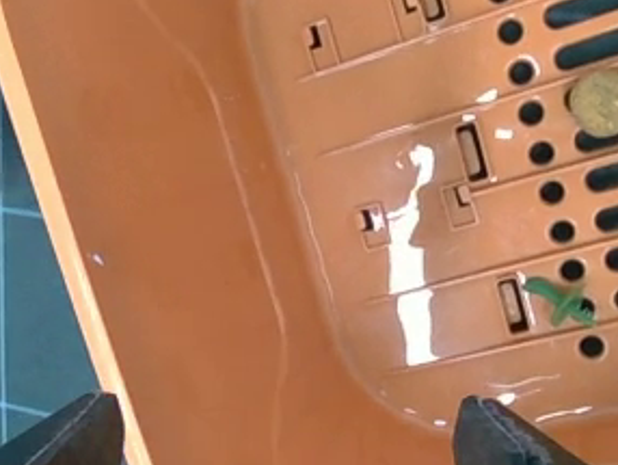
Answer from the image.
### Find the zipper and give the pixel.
can't see any zipper

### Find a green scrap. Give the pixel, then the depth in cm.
(560,303), 33.4 centimetres

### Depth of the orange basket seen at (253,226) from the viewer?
about 32.6 centimetres

